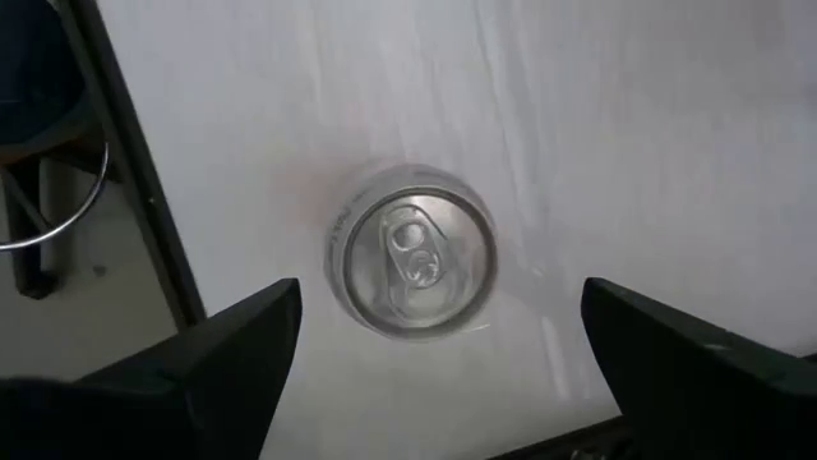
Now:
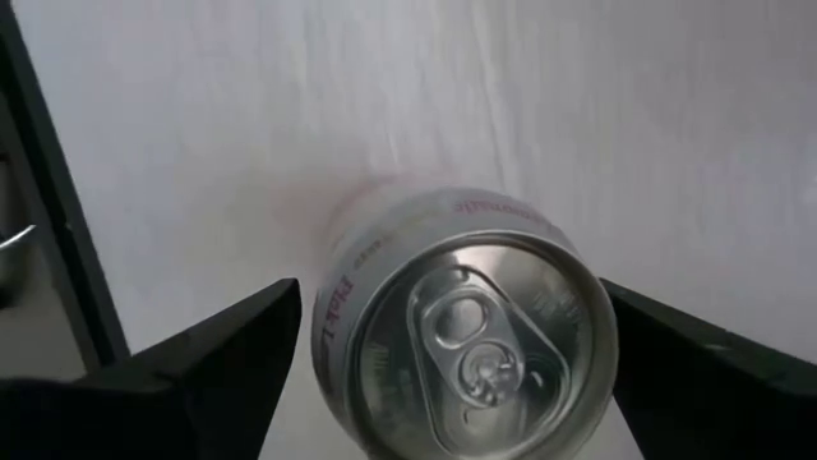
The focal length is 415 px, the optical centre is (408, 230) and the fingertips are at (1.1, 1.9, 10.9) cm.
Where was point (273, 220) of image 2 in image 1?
[300, 195]
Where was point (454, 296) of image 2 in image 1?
[407, 221]
